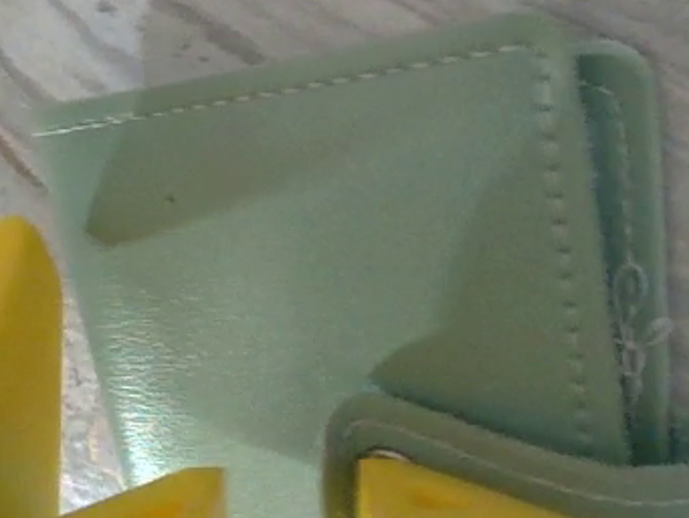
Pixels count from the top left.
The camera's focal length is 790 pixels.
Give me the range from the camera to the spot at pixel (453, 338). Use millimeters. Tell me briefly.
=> Close to 88 mm.
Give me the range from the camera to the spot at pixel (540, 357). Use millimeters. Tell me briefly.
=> Close to 85 mm.
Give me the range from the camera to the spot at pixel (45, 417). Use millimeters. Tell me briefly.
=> Close to 90 mm.
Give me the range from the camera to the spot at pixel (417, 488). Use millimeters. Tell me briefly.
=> Close to 85 mm.
